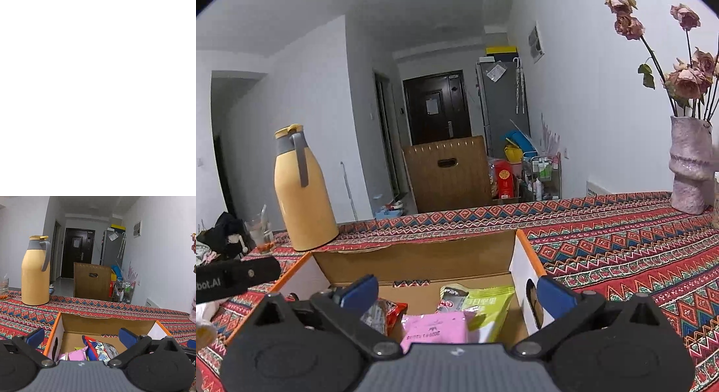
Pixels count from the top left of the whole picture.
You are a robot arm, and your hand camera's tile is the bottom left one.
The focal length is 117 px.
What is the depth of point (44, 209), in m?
1.983
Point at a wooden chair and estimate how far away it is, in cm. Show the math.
Location: (91, 283)
Endpoints: (73, 279), (110, 283)
Span in pixels = sqrt((110 - 73)^2 + (283 - 279)^2) = 37 px
Real span ≈ 37.6 cm
Distance from the camera = focal length * real span / span in pixels = 117 * 37.6 / 37 = 118.9 cm
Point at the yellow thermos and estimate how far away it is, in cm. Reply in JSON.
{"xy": [35, 272], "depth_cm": 45.0}
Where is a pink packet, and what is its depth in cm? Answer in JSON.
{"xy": [77, 355], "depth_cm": 22.1}
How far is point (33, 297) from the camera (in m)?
0.483
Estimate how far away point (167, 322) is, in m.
0.476
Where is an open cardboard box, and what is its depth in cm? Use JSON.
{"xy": [104, 324], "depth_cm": 34.2}
